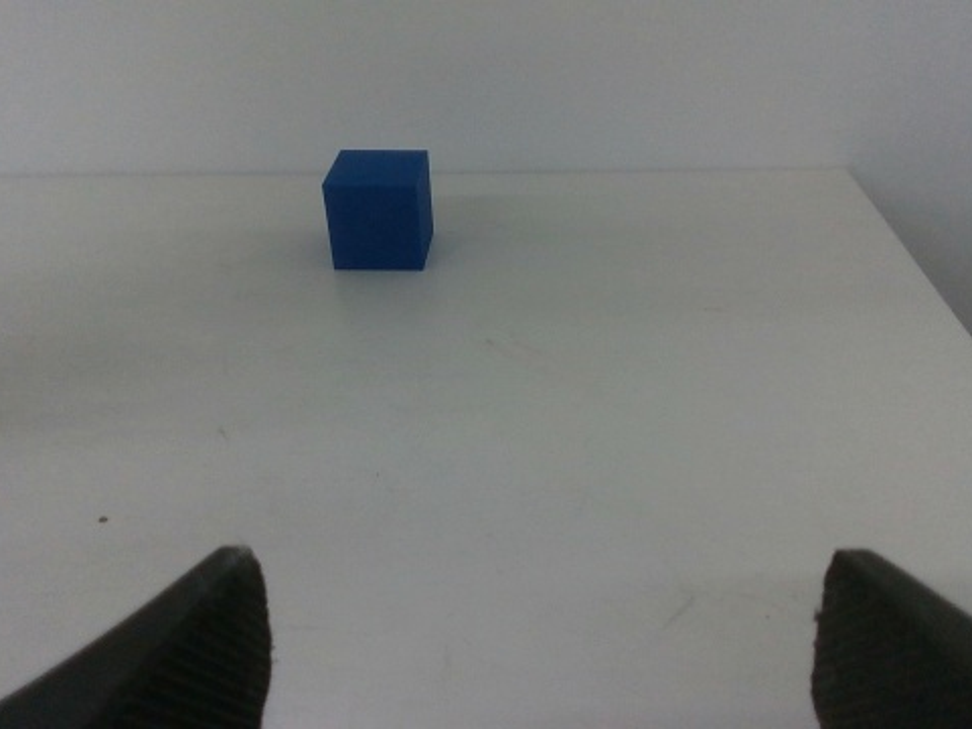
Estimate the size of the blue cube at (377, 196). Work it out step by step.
Actual span ≈ 6.7 cm
Edges: (377, 150), (377, 268)
Span in the image = 268 - 150 = 118 px
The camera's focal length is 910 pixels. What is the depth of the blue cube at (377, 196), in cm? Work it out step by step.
Depth = focal length × actual span / span in the image = 910 × 6.7 / 118 = 51.7 cm
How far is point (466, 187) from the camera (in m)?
0.621
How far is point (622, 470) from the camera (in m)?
0.371
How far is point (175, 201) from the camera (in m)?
0.602
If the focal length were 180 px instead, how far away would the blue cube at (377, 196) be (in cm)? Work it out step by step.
Depth = focal length × actual span / span in the image = 180 × 6.7 / 118 = 10.2 cm
